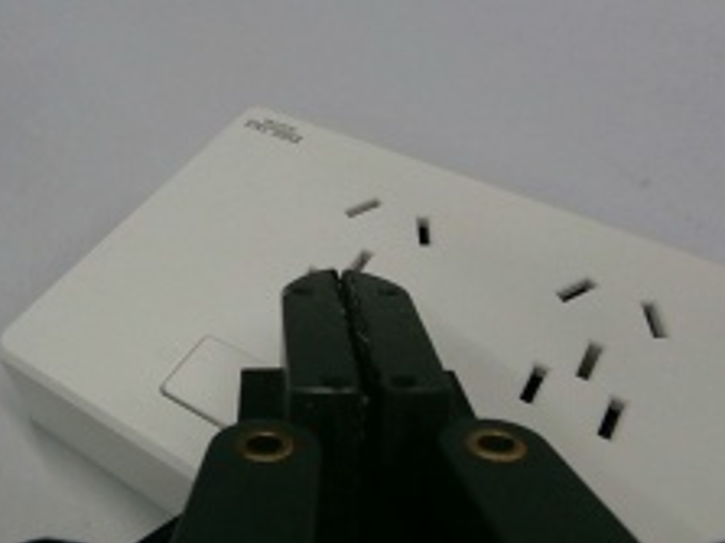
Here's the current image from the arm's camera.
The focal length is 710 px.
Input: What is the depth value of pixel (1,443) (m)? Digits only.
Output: 0.133
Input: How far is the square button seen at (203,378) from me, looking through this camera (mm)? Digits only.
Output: 117
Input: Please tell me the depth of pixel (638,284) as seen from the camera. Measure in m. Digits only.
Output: 0.135
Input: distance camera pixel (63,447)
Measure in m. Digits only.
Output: 0.133
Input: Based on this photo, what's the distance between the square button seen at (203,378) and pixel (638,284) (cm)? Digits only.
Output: 8.0
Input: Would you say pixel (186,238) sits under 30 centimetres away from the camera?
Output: Yes.
